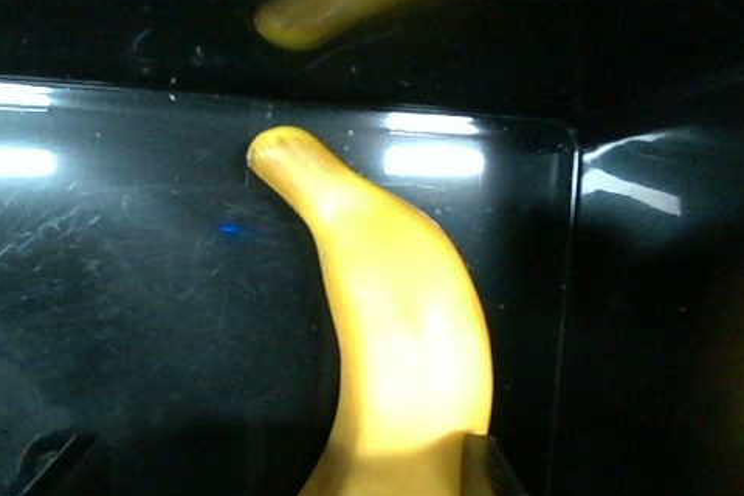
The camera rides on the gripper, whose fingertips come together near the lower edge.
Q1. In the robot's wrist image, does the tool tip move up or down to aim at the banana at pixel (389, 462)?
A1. Up

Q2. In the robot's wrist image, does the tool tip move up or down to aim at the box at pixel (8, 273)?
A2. Up

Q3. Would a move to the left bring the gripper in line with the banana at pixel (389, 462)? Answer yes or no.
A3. No

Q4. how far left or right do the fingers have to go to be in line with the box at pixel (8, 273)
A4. 77 millimetres left

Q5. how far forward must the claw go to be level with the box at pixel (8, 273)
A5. 6 millimetres

